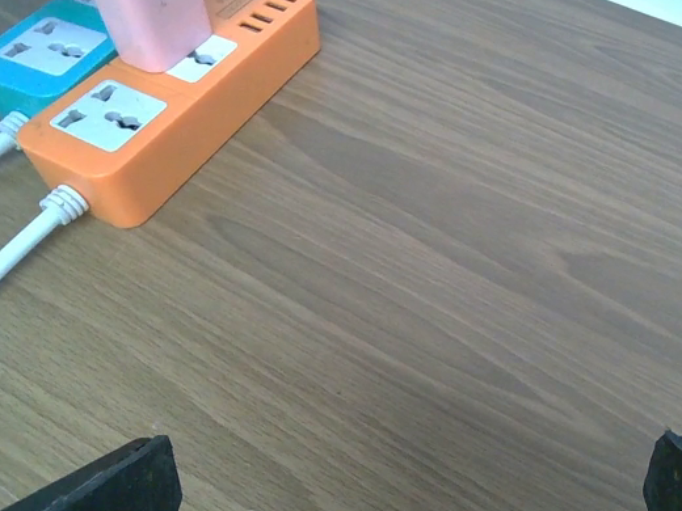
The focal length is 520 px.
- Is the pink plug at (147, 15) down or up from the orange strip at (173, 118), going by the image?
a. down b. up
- b
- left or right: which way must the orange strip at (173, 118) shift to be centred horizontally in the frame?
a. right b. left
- a
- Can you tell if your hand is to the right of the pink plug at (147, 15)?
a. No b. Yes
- b
